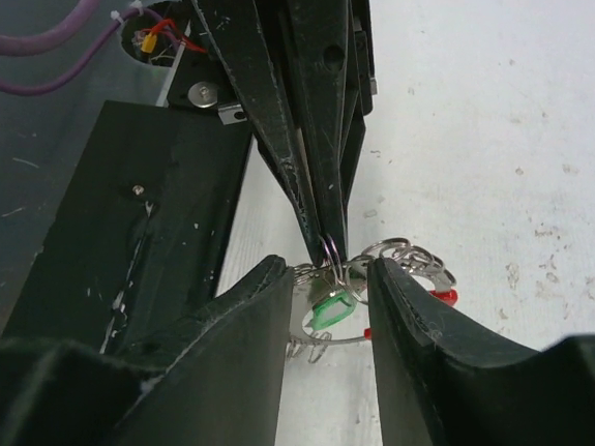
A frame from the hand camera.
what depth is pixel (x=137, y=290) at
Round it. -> 13 inches.
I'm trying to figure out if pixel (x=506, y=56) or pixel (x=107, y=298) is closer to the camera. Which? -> Pixel (x=107, y=298).
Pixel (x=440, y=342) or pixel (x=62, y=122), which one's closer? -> Pixel (x=440, y=342).
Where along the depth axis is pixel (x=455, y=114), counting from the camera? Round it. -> 16 inches.
